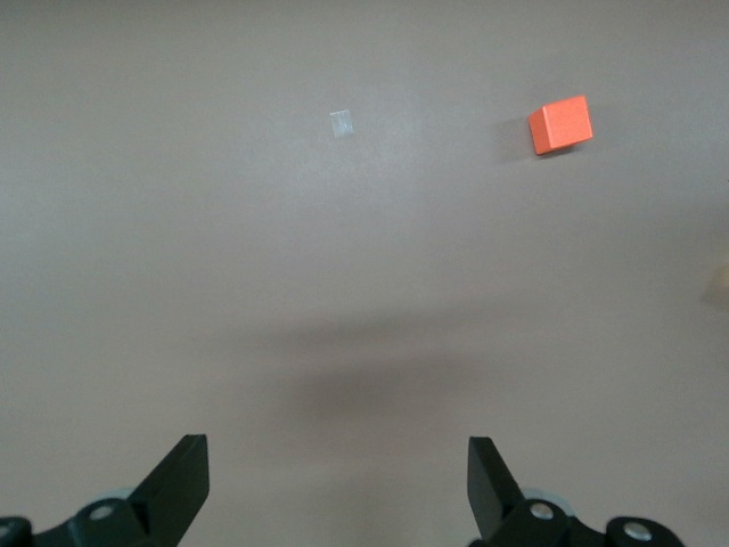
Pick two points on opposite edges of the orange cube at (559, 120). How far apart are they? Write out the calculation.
Real size ≈ 5.0 cm
Opposite edges: (554, 103), (566, 146)
Size in the image = √((566 - 554)² + (146 - 103)²) = 45 px
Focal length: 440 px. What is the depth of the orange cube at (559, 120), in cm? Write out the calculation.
Distance = focal length × real size / size in the image = 440 × 5.0 / 45 = 48.9 cm
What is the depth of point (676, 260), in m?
0.56
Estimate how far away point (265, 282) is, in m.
0.57
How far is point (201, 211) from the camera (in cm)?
56.0
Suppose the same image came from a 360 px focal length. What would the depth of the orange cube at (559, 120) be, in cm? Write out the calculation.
Distance = focal length × real size / size in the image = 360 × 5.0 / 45 = 40.0 cm
